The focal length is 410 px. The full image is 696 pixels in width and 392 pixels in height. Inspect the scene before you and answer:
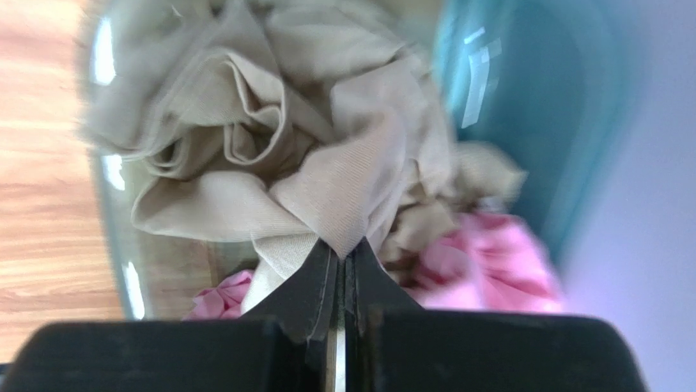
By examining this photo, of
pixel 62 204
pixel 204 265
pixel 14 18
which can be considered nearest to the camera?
pixel 14 18

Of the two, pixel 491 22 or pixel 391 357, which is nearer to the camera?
pixel 391 357

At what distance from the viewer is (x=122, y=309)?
335 millimetres

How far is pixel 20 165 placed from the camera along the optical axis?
0.868 ft

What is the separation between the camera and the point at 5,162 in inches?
10.29

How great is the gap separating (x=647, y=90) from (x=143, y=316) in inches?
14.88

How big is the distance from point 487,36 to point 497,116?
0.053 m

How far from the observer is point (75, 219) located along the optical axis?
0.289 meters

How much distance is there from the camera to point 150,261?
0.318 m

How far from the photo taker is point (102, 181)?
0.279 metres

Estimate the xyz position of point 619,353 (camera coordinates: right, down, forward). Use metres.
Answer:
(0.021, 0.012, 0.032)

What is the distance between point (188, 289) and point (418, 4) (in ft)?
0.903

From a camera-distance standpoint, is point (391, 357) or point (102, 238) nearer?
point (391, 357)

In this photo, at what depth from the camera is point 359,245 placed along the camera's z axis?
123 millimetres

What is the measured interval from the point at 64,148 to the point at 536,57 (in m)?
0.307

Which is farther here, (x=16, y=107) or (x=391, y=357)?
(x=16, y=107)

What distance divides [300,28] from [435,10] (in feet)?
0.293

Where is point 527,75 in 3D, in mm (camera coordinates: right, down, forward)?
(113, -76, 260)

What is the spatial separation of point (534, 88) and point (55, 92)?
0.297m

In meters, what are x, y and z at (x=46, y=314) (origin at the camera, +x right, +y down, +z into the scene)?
(-0.243, 0.096, 0.325)

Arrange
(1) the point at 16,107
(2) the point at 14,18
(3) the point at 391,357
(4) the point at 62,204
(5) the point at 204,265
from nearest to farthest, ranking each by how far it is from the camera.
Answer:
1. (3) the point at 391,357
2. (2) the point at 14,18
3. (1) the point at 16,107
4. (4) the point at 62,204
5. (5) the point at 204,265

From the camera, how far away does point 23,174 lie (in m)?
0.268

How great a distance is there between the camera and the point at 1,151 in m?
0.258
